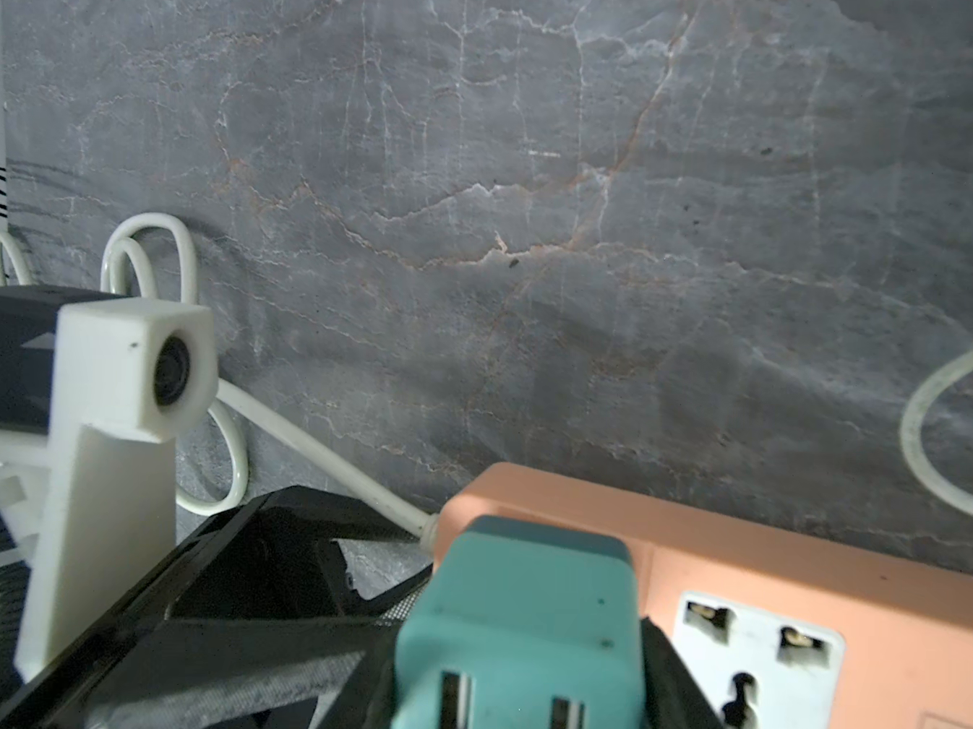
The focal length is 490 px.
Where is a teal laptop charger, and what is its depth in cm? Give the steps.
Position in the image: (520, 642)
Edge pixels: (398, 637), (644, 682)
Apparent span = sqrt((644 - 398)^2 + (682 - 637)^2) = 250 px
Physical span: about 4.0 cm
Distance = focal length * physical span / apparent span = 490 * 4.0 / 250 = 7.8 cm
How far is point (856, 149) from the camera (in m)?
0.12
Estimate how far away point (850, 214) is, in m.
0.12
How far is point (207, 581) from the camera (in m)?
0.14
